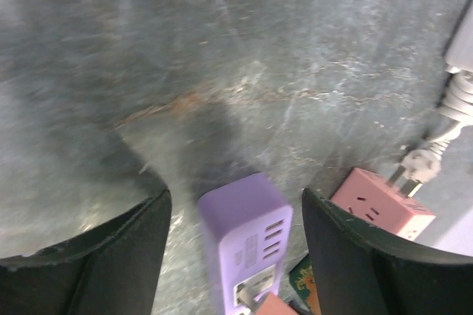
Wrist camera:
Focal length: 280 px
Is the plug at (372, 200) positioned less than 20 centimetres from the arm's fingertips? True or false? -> true
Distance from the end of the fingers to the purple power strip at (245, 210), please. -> approximately 1.3 centimetres
